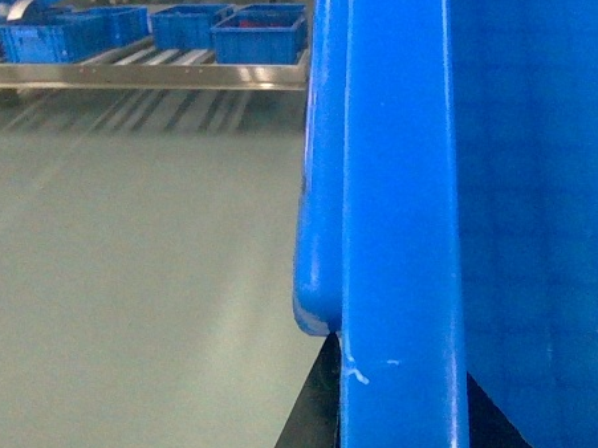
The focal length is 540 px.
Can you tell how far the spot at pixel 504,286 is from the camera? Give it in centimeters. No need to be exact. 22 centimeters
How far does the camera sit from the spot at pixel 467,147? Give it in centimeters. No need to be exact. 24 centimeters
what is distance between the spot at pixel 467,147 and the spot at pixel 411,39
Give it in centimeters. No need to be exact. 18 centimeters
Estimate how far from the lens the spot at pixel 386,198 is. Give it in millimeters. 69 millimeters
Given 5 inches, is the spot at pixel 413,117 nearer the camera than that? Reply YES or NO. YES
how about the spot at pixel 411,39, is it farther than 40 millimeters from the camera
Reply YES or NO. YES
